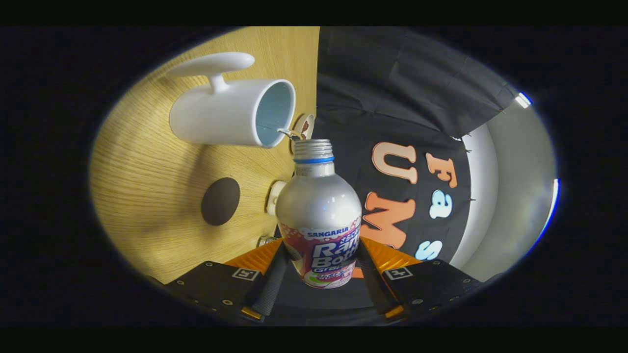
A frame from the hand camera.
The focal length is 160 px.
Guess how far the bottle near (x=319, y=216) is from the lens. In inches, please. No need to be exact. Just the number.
4
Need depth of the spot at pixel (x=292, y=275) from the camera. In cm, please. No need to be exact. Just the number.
73
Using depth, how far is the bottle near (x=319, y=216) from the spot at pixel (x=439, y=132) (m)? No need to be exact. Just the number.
1.20
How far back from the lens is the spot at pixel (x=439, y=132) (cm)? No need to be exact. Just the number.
83
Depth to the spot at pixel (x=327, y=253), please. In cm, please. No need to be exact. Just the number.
10
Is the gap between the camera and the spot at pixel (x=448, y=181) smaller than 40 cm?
Nope
